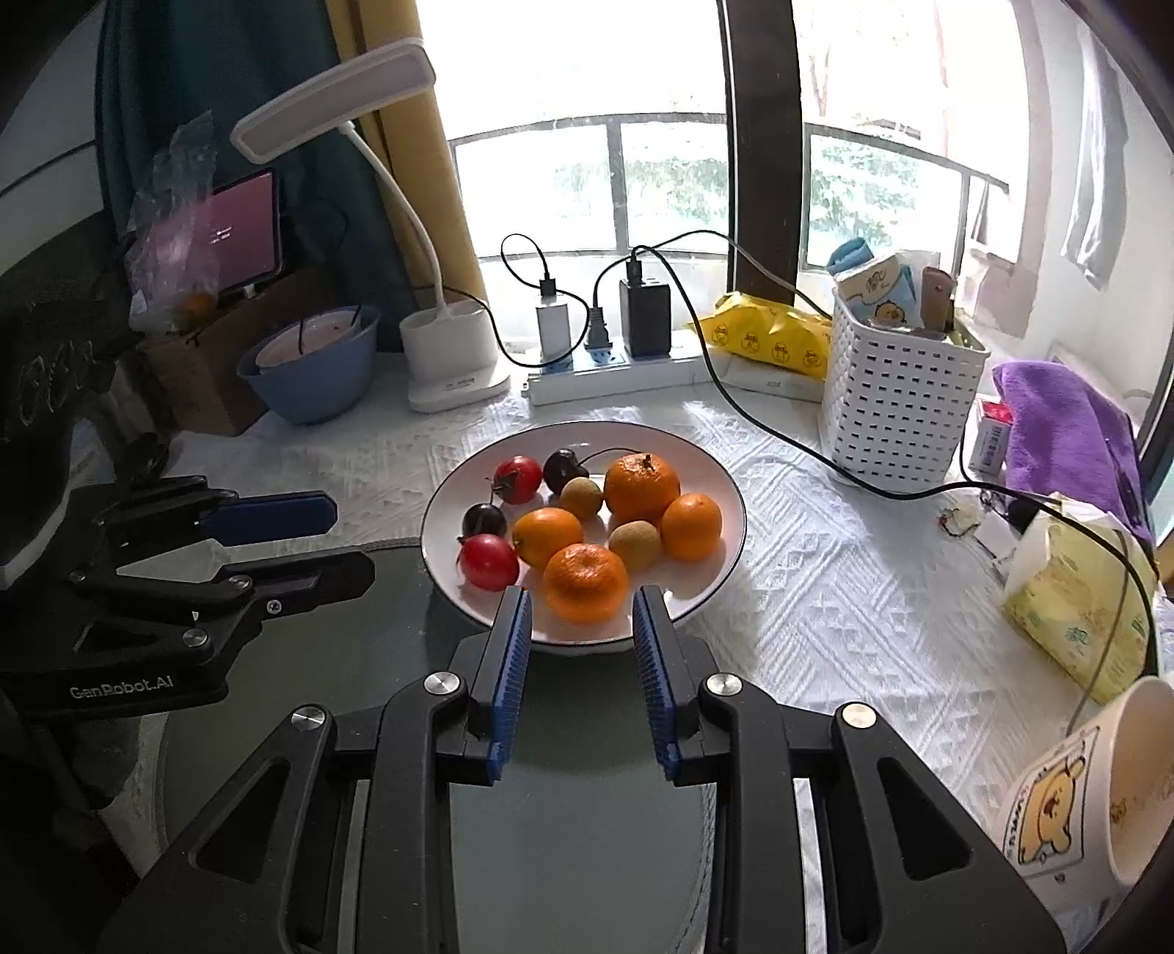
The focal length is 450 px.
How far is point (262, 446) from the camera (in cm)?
38.5
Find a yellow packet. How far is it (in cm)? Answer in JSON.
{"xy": [772, 332], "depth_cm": 34.4}
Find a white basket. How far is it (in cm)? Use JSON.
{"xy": [899, 392], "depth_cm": 22.0}
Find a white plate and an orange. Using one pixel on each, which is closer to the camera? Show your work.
White plate: at (687, 584), depth ≈ 21.9 cm
Orange: at (585, 581), depth ≈ 19.4 cm
Comparison: 19.4 < 21.9
Closer to the camera: orange
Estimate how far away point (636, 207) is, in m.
1.593
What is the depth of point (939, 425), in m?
0.218
